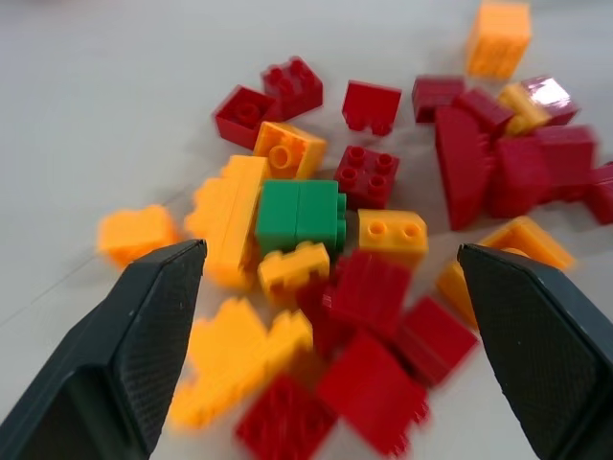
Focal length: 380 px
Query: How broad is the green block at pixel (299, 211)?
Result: 4.0 cm.
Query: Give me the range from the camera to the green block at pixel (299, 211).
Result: 17.4 cm.
